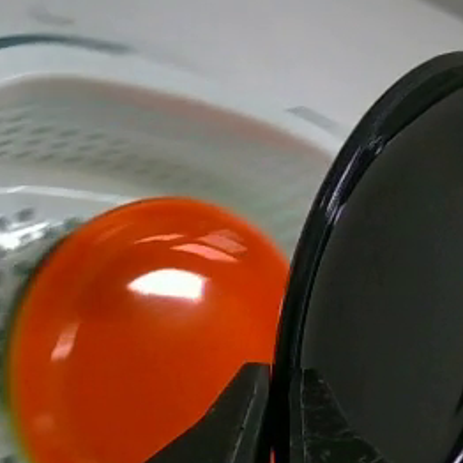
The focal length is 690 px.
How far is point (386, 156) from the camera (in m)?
0.154
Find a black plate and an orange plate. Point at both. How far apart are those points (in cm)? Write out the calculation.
Black plate: pixel (423, 303), depth ≈ 18.3 cm
Orange plate: pixel (145, 311), depth ≈ 29.0 cm
Difference in the image plane ≈ 9.9 cm
Depth difference = 29.0 − 18.3 = 10.7 cm
Straight-line distance = √(difference in the image plane² + depth difference²) = √(9.9² + 10.7²) = 14.6 cm
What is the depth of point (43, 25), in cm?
31.7
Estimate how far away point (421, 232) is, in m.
0.176
